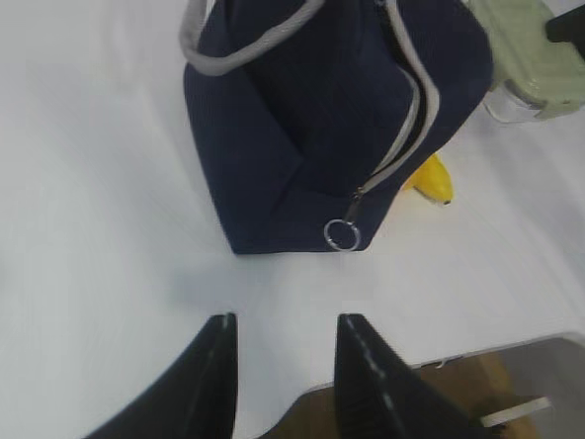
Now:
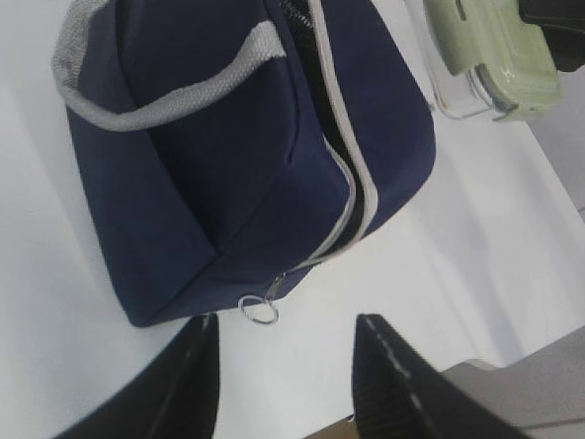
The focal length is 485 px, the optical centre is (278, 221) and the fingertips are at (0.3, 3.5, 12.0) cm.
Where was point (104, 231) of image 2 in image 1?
[208, 163]
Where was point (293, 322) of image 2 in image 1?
[383, 262]
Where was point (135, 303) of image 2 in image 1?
[236, 224]
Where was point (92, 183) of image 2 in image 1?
[201, 127]
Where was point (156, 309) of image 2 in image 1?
[254, 231]
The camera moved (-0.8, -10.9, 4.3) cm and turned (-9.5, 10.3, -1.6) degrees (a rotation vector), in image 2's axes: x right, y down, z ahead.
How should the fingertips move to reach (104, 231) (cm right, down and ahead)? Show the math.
In image 1: (208, 163)
Lens distortion: small
Corrected for the turn = (208, 163) rotated by (9.5, -10.3, 1.6) degrees = (114, 71)
Disparity in y = 71 - 231 = -160 px
Pixels from centre = 71 - 221 = -150 px
Depth = (focal length * move down - pixels from centre * move ahead) / disparity = (485 * (-10.9) - (-150) * 4.3) / (-160) = (-5286.5 - (-645)) / (-160) = -4641.5 / (-160) = 29.0 cm
Right of the camera = (x - centre x) * depth / focal length = (104 - 278) * 29.0 / 485 = -10.4 cm
Down from the camera = (y - centre y) * depth / focal length = (231 - 221) * 29.0 / 485 = 0.6 cm
Offset = (right, down, depth) - fingertips = (-10.4, 0.6, 29.0) - (0.3, 3.5, 12.0) = (-10.7, -2.9, 17.0) cm
If I closed now, would that point be between the fingertips? no
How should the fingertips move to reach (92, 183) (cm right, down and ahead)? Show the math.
In image 1: (201, 127)
Lens distortion: small
Corrected for the turn = (201, 127) rotated by (9.5, -10.3, 1.6) degrees = (106, 29)
Disparity in y = 29 - 183 = -154 px
Pixels from centre = 29 - 221 = -192 px
Depth = (focal length * move down - pixels from centre * move ahead) / disparity = (485 * (-10.9) - (-192) * 4.3) / (-154) = (-5286.5 - (-825.6)) / (-154) = -4460.9 / (-154) = 29.0 cm
Right of the camera = (x - centre x) * depth / focal length = (92 - 278) * 29.0 / 485 = -11.1 cm
Down from the camera = (y - centre y) * depth / focal length = (183 - 221) * 29.0 / 485 = -2.3 cm
Offset = (right, down, depth) - fingertips = (-11.1, -2.3, 29.0) - (0.3, 3.5, 12.0) = (-11.4, -5.8, 17.0) cm
If I closed now, would that point be between the fingertips? no
